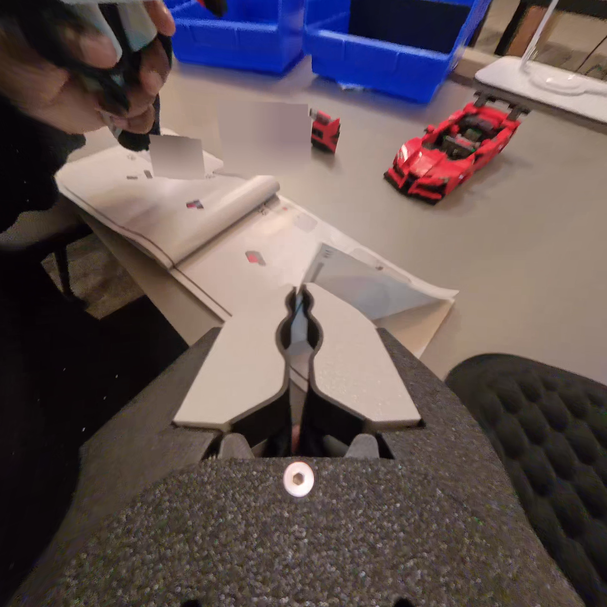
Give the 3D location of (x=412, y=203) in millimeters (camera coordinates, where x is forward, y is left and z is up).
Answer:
(255, -109, 100)

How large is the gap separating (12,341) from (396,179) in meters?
0.341

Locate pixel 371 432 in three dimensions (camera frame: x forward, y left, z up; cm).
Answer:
(6.3, -1.7, -3.2)

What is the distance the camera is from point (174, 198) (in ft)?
0.741

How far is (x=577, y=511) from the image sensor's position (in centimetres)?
11.4

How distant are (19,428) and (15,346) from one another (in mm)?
61

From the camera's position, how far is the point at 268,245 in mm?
216

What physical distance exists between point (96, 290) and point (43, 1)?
1154mm

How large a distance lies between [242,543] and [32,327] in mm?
248

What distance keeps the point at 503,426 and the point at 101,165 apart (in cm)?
39.4

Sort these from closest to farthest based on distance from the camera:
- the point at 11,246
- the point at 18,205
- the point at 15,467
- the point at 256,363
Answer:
the point at 256,363 < the point at 15,467 < the point at 18,205 < the point at 11,246

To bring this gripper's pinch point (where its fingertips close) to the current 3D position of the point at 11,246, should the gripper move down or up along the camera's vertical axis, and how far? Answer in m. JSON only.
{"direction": "up", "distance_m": 0.049}

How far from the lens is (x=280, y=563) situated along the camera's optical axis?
0.131ft

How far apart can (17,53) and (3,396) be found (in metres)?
0.188

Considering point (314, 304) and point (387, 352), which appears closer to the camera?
point (387, 352)

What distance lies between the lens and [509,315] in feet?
0.623

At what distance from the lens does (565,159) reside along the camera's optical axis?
0.308 metres

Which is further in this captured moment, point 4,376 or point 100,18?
point 4,376

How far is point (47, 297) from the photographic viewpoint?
0.242 m

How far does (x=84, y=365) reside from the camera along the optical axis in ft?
0.631

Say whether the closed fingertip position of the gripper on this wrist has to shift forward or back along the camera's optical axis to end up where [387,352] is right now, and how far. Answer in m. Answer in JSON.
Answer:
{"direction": "back", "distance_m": 0.059}

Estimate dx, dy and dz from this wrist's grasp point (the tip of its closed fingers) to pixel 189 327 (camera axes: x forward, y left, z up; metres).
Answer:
(0.031, 0.077, -0.025)

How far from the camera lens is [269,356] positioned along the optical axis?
8.3 cm

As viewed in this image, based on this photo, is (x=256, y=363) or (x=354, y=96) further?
(x=354, y=96)

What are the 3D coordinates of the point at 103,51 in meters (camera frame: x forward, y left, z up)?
(0.129, 0.101, 0.127)

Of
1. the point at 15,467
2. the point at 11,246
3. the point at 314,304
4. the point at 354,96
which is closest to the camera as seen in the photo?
the point at 314,304

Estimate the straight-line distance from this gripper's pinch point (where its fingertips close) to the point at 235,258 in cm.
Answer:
8.6
